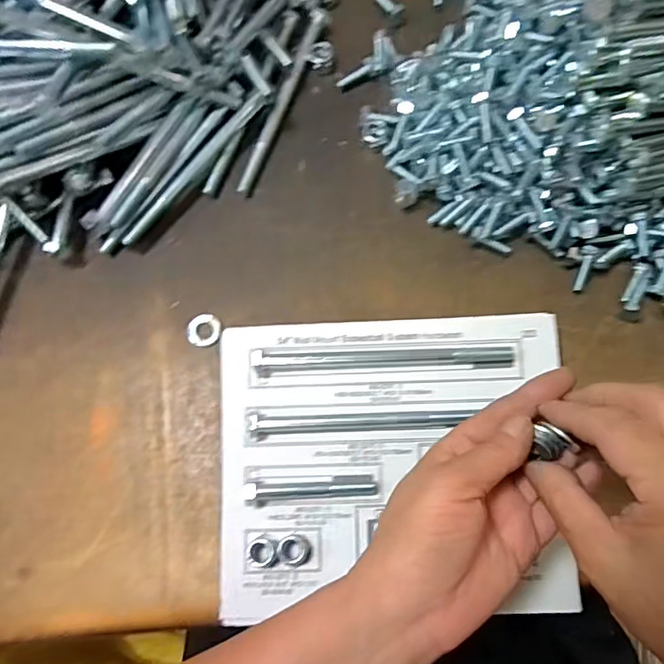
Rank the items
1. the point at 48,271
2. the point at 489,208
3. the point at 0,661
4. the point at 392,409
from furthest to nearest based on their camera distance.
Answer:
the point at 0,661 > the point at 48,271 > the point at 489,208 > the point at 392,409

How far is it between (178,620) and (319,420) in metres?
0.163

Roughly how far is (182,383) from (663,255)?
1.142 ft

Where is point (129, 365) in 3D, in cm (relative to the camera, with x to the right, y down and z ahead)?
(-14.4, 2.8, 39.6)

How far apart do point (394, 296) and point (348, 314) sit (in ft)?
0.118

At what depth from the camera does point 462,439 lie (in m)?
0.255

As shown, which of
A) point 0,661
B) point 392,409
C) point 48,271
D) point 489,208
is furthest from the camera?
point 0,661

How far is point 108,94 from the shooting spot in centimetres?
41.4

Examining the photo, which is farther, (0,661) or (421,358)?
(0,661)

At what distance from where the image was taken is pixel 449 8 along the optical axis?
47.4 cm

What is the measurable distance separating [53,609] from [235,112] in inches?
14.68

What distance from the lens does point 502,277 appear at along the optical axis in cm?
38.9

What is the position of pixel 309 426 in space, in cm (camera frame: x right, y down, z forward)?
(-1.4, 6.4, 34.6)

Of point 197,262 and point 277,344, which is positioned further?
point 197,262

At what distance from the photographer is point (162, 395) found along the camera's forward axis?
384 millimetres

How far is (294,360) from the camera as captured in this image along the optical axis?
361mm

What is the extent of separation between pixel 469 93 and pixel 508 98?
35 mm

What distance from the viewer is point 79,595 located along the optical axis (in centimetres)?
34.1

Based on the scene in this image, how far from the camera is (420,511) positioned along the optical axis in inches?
8.45

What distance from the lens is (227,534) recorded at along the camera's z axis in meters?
0.329

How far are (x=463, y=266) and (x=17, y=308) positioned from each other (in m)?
0.330

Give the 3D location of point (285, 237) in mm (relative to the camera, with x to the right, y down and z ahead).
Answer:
(-32, -65, 416)

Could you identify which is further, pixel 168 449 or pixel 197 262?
pixel 197 262
